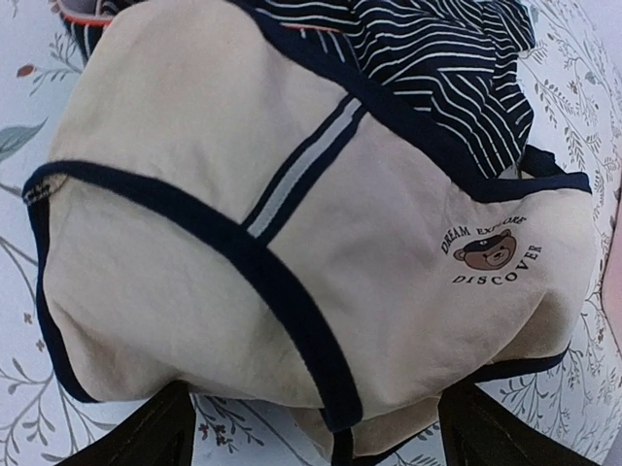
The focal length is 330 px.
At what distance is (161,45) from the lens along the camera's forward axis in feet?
0.24

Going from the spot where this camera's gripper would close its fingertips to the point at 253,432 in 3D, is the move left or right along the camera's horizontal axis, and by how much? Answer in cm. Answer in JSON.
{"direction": "left", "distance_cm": 2.4}

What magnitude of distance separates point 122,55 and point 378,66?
0.296ft

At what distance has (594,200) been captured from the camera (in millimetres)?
197

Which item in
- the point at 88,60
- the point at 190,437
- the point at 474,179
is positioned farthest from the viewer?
the point at 474,179

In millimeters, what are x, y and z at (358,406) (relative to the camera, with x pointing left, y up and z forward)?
(-11, -41, 70)

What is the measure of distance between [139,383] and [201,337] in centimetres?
3.2

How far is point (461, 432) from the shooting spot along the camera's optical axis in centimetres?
7.9

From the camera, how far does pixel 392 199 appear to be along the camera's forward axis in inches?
3.62

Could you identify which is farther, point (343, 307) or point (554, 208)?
point (554, 208)

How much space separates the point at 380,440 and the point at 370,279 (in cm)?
6.7

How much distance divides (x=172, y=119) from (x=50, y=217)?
49 millimetres

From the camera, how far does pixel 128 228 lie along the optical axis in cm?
7.4

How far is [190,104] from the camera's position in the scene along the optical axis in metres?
0.08

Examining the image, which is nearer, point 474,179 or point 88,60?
point 88,60

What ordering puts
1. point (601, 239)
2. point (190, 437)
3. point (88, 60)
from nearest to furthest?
point (88, 60) < point (190, 437) < point (601, 239)

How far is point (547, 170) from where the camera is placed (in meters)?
0.15

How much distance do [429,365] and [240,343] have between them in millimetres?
46

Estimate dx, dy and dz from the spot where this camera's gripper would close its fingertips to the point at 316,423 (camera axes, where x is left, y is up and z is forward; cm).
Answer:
(0.0, -1.6, 1.0)

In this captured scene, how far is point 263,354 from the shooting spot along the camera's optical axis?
7.4cm

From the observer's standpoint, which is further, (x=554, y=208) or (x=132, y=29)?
(x=554, y=208)

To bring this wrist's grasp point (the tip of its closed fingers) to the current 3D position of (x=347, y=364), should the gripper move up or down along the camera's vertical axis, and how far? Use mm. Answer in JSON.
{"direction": "up", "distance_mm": 22}

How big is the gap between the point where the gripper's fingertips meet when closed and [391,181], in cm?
7.0

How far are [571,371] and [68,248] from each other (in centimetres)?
30.2

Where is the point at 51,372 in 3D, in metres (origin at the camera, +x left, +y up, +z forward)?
(0.093, -0.051, 0.085)

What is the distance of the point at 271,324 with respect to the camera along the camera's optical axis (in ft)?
0.24

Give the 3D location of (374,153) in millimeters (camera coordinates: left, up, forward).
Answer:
(-18, 23, 95)
